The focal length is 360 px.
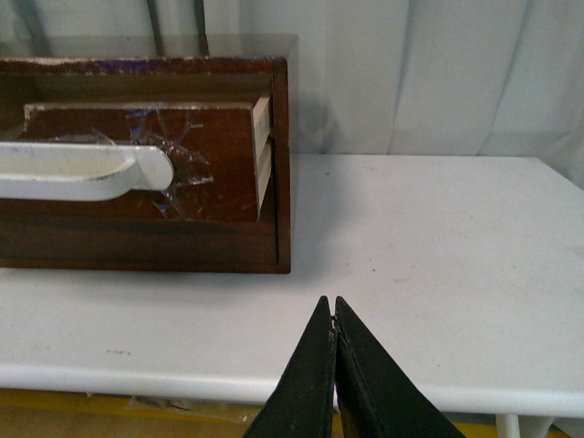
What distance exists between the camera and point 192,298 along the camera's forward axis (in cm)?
35.3

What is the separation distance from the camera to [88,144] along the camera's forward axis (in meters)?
0.225

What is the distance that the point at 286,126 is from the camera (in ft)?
0.973

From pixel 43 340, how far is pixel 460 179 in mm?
579

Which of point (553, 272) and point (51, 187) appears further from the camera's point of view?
point (553, 272)

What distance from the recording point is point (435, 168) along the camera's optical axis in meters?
0.614

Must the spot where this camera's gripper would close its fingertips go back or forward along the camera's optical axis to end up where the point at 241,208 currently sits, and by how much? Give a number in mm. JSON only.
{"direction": "forward", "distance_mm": 143}

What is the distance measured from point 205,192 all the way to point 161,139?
0.043 meters

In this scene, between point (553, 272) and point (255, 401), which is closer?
point (255, 401)

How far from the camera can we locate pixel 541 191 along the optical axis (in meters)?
0.540

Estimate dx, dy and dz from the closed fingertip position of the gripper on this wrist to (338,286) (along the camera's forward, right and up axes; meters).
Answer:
(0.268, 0.039, -0.042)

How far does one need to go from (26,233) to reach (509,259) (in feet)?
1.702

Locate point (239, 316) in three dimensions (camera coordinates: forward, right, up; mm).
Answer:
(333, -49, -85)

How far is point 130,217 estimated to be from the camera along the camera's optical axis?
0.255m

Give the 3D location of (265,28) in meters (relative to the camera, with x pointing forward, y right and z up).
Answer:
(0.554, -0.041, 0.299)

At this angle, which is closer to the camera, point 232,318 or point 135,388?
point 135,388

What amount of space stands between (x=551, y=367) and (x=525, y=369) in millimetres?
22

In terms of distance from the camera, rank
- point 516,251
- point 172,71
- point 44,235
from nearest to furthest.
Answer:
point 172,71, point 44,235, point 516,251

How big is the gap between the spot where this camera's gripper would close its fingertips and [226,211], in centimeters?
15.7

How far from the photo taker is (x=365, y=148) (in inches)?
25.84

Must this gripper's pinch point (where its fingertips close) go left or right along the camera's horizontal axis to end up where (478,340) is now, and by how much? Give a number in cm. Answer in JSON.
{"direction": "right", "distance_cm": 15.2}

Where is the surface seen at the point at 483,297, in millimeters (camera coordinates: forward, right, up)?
(355, 188, -73)

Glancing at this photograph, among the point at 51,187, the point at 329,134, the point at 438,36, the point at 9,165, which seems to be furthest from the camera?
the point at 329,134

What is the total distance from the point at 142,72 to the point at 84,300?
224 millimetres

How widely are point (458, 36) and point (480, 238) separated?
31.6 cm

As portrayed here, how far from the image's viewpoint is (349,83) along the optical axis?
589 millimetres

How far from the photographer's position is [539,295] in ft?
1.172
